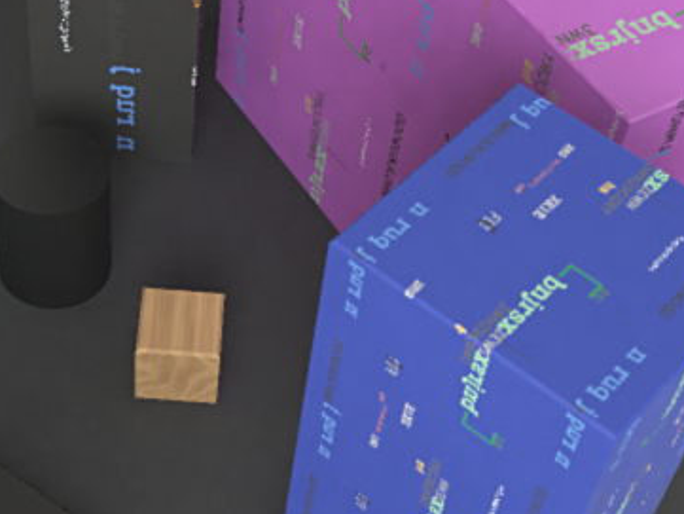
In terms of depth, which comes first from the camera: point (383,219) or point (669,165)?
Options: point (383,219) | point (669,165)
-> point (383,219)
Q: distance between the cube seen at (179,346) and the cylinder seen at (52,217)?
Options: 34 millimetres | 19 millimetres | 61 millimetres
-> 61 millimetres
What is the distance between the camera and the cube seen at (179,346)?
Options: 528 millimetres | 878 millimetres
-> 528 millimetres
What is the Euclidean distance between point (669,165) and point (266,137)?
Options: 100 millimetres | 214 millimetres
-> 214 millimetres
